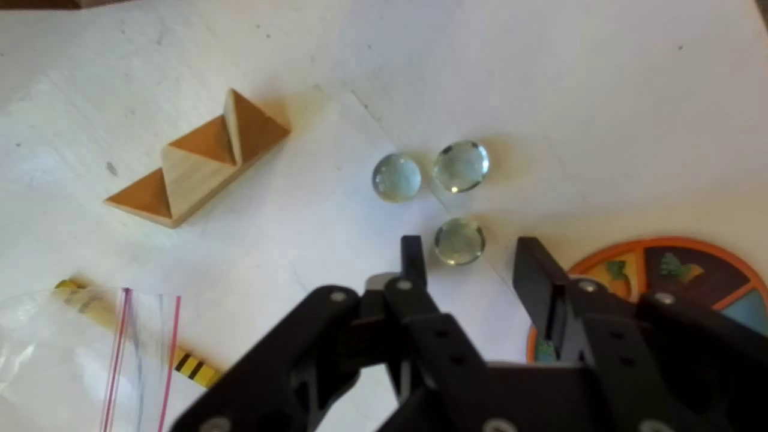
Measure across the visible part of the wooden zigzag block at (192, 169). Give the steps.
True size ≈ 5.7 cm
Edge pixels: (139, 216), (261, 110)
Size in the image = √((261 - 139)² + (216 - 110)²) = 162 px
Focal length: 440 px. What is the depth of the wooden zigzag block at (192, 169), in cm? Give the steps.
Depth = focal length × true size / size in the image = 440 × 5.7 / 162 = 15.5 cm
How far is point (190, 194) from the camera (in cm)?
15.1
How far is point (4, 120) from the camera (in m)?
0.167
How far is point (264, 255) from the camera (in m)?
0.178
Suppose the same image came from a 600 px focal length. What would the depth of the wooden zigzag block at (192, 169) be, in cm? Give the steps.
Depth = focal length × true size / size in the image = 600 × 5.7 / 162 = 21.1 cm
